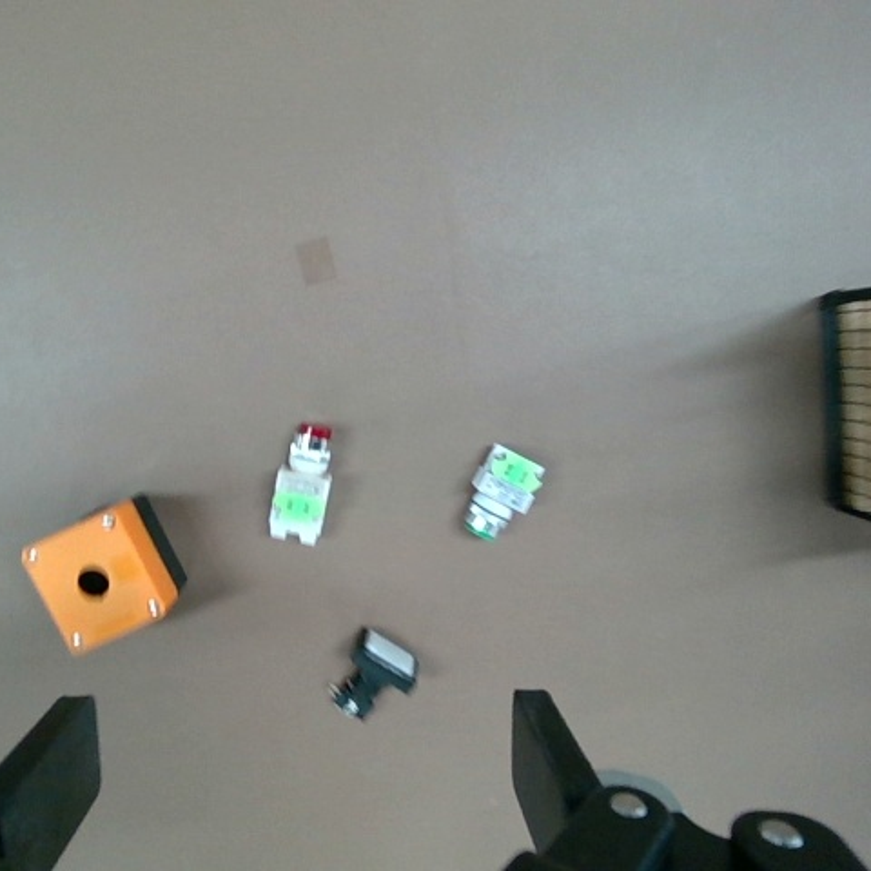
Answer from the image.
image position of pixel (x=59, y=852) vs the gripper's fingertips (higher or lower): Lower.
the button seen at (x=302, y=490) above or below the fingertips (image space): Above.
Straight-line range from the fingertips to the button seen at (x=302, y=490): 324mm.
